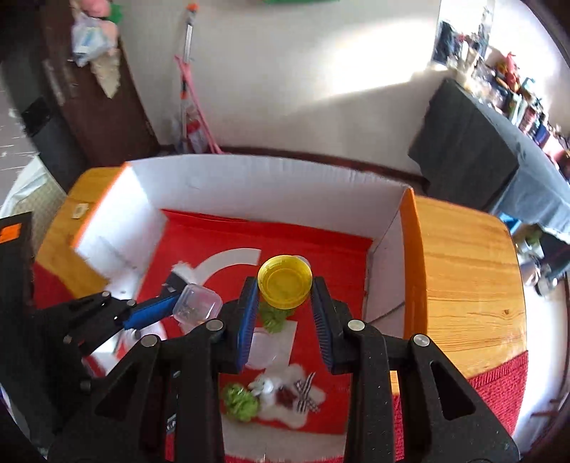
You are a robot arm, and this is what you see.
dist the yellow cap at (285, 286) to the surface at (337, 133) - 48 inches.
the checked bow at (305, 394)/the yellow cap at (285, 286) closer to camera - The yellow cap.
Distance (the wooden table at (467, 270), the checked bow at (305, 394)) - 10 inches.
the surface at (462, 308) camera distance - 8 inches.
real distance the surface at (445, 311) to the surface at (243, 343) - 10 inches.
